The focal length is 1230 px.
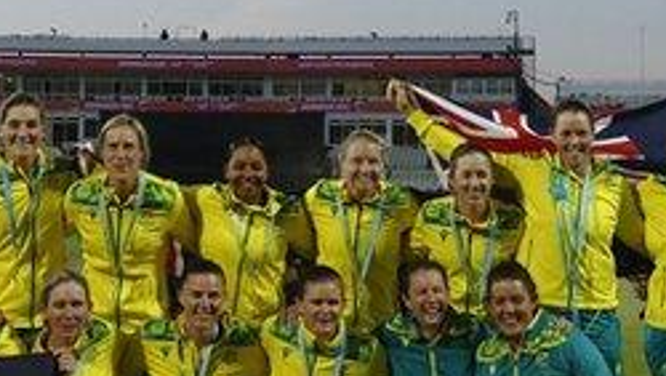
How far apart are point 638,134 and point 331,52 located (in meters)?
68.9

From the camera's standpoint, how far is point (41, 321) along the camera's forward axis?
585cm

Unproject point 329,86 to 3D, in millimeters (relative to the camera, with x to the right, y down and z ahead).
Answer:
(-222, -5022, 61256)

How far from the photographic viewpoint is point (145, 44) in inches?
3070

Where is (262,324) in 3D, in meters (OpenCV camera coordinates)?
(-0.32, 0.62, 5.59)

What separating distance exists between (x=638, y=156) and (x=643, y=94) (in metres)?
71.1

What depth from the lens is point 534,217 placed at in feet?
20.3

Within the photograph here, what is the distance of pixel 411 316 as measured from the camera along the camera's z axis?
17.0 ft

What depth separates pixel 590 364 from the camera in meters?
4.95

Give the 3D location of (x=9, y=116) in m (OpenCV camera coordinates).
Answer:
(-1.58, -0.35, 5.91)

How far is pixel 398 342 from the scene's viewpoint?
5146 mm

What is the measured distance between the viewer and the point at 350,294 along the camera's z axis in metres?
5.97

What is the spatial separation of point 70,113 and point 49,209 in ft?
175

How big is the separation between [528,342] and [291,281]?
1.54 m

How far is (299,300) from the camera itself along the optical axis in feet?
17.4

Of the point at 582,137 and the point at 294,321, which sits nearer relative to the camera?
the point at 294,321

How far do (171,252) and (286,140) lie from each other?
896 cm

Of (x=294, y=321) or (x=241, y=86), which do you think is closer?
(x=294, y=321)

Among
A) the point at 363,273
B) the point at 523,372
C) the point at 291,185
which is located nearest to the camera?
the point at 523,372

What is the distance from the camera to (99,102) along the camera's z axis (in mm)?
60582

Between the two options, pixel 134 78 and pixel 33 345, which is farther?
pixel 134 78

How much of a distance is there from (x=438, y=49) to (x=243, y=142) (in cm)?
7170

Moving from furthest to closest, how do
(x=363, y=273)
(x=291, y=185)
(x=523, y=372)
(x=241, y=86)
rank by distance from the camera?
(x=241, y=86), (x=291, y=185), (x=363, y=273), (x=523, y=372)
